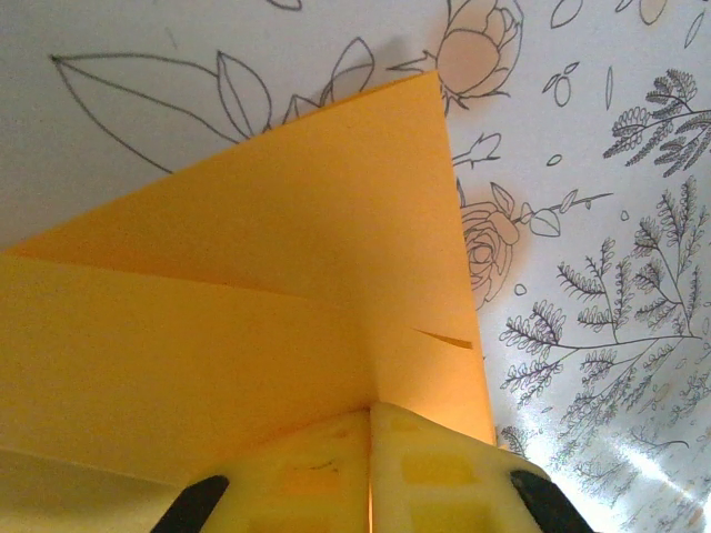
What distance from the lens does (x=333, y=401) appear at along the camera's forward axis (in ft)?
0.278

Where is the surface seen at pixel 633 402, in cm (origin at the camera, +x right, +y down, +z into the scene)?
(10.3, 5.1, 16.1)

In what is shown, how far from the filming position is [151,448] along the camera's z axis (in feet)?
0.231

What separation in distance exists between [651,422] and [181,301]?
0.648 feet

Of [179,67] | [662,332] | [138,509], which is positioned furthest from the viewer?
[662,332]

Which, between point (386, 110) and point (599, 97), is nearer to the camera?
point (386, 110)

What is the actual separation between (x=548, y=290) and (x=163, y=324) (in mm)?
87

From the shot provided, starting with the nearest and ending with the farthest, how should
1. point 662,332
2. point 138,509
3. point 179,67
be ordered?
1. point 179,67
2. point 138,509
3. point 662,332

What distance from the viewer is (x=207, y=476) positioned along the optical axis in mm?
64

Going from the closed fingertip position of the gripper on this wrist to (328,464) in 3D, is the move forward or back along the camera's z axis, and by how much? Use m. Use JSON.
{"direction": "back", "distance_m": 0.024}

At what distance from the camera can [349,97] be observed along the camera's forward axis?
64 mm

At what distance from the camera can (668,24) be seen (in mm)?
92

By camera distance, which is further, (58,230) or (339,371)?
(339,371)

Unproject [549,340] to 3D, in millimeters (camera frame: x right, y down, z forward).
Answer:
(51, 20, 116)

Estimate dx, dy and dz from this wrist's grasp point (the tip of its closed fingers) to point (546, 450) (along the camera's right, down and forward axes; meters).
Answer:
(0.059, 0.026, 0.047)

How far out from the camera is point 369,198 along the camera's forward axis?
0.232 ft

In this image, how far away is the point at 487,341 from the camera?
0.103 meters

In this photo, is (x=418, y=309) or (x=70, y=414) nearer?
(x=70, y=414)

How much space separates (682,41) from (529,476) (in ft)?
0.331

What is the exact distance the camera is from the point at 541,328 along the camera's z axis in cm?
11.2

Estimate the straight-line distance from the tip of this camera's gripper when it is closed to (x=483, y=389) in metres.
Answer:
0.033

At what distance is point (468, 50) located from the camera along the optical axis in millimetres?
71

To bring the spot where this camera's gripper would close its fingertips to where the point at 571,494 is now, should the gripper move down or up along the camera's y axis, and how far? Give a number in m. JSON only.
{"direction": "down", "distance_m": 0.054}

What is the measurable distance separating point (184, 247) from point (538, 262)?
7.8cm

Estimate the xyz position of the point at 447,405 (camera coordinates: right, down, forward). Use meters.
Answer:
(0.021, 0.033, 0.102)

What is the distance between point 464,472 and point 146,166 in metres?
0.064

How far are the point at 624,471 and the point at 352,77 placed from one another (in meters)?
0.206
